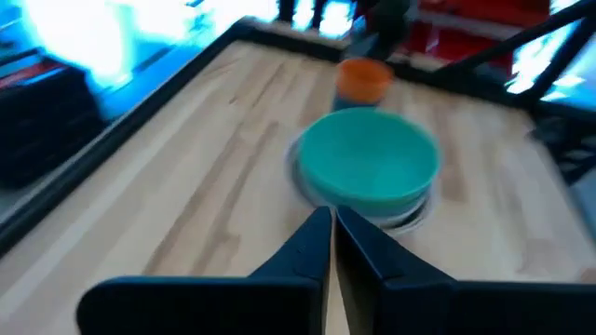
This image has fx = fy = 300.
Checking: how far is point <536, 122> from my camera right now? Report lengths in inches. 27.2 in.
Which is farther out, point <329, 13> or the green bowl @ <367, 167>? Point <329, 13>.
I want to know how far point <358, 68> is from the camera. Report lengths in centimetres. 47.3 cm.
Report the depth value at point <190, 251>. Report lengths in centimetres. 36.0 cm.
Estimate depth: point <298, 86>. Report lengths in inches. 25.9 in.
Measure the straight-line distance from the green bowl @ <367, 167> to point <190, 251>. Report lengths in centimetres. 23.7 cm.
